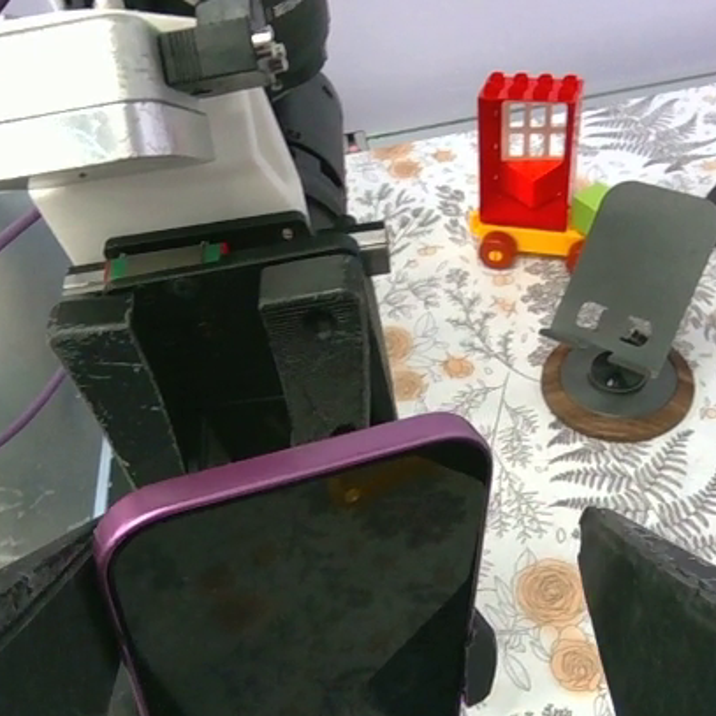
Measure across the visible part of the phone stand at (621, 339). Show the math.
Real span ≈ 14.7 cm
Opposite edges: (605, 438), (647, 185)
Span in the image = √((647 − 605)² + (438 − 185)²) = 256 px
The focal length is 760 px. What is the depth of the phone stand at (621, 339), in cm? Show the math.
Distance from the camera = focal length × real span ÷ span in the image = 760 × 14.7 ÷ 256 = 43.6 cm
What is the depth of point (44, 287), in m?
0.63
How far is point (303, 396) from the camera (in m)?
0.18
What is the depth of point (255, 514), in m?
0.12
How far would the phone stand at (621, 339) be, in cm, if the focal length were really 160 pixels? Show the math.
Distance from the camera = focal length × real span ÷ span in the image = 160 × 14.7 ÷ 256 = 9.2 cm
